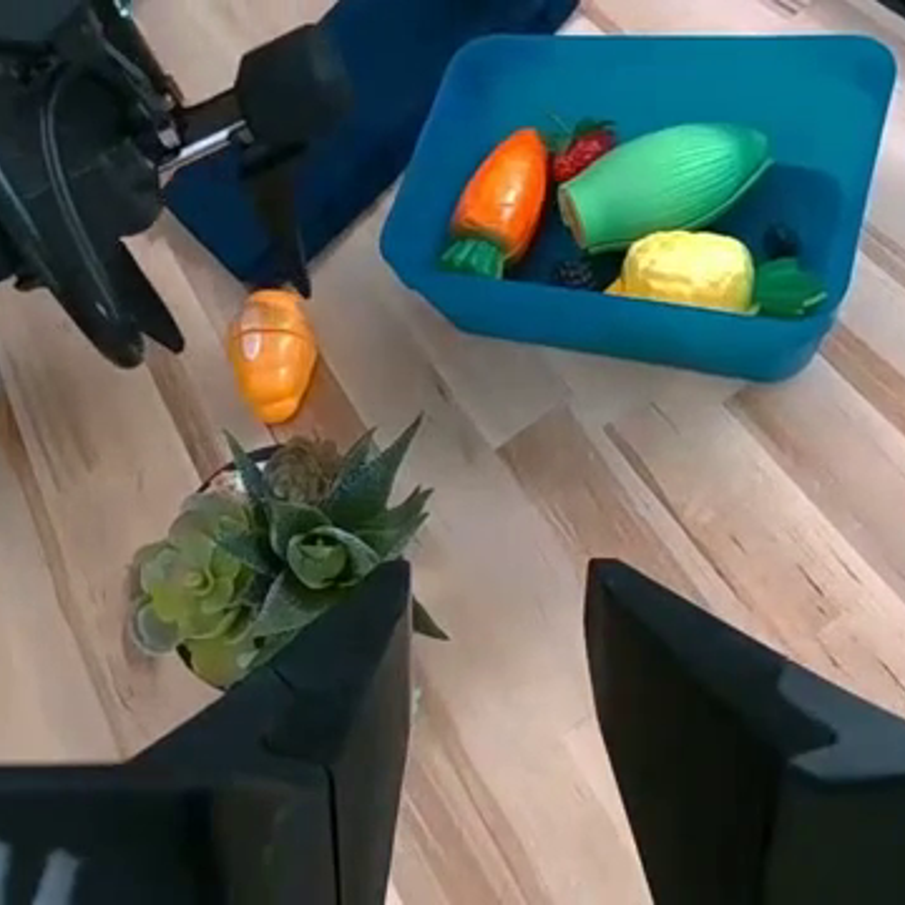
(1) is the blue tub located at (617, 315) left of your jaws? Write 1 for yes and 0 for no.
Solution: 0
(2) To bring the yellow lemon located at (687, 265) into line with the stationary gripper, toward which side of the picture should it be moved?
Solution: Left
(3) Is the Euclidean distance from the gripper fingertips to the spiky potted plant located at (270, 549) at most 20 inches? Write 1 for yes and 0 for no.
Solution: 1
